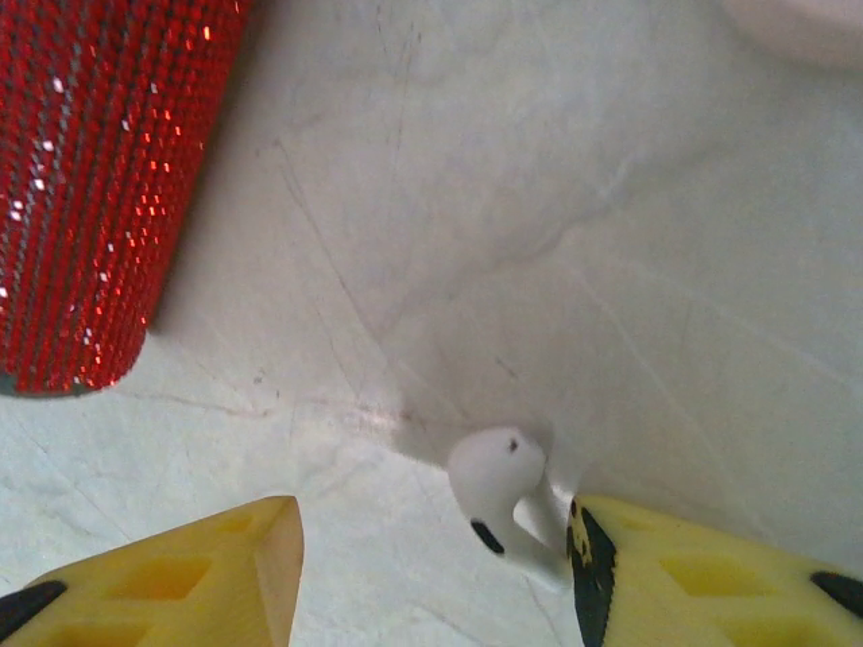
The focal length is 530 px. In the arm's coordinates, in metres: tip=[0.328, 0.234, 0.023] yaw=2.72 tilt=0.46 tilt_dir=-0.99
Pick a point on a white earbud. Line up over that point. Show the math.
White earbud: pixel (502, 488)
Going straight down, the gripper lands at: (457, 491)
Error right in the picture ~ 0.012 m
Error up in the picture ~ 0.010 m
Picture right, in the arm's axes = (cos(yaw), sin(yaw)) = (cos(2.72), sin(2.72)) = (-0.912, 0.409)
Picture up, in the arm's axes = (-sin(yaw), cos(yaw)) = (-0.409, -0.912)
Move = error right * picture right + error up * picture up = 0.012 * (-0.912, 0.409) + 0.010 * (-0.409, -0.912) = (-0.015, -0.004) m
Target = tip + move = (0.328, 0.234) + (-0.015, -0.004) = (0.313, 0.230) m
Length of the move = sqrt((-0.015)**2 + (-0.004)**2) = 0.016 m
Lined up already (within 0.02 m)? 0.016 < 0.02, so yes
